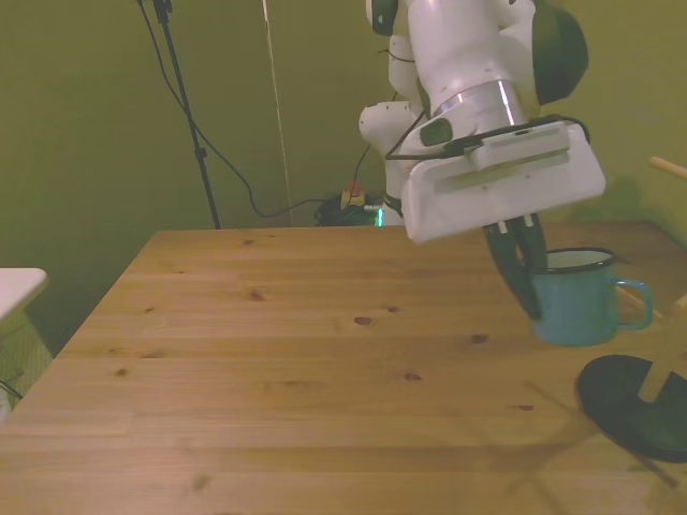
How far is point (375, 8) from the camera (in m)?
0.764
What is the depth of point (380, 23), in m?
0.781
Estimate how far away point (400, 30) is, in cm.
79.6
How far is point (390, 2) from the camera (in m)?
0.740
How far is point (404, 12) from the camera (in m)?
0.759
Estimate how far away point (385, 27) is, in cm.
78.7
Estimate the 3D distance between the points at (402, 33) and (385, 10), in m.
0.064
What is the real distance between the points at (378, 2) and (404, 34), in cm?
8.3
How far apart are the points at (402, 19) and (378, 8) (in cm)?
4.9
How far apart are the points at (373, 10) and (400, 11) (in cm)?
5.1
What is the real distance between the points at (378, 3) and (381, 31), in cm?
5.2
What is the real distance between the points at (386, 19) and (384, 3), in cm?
2.7
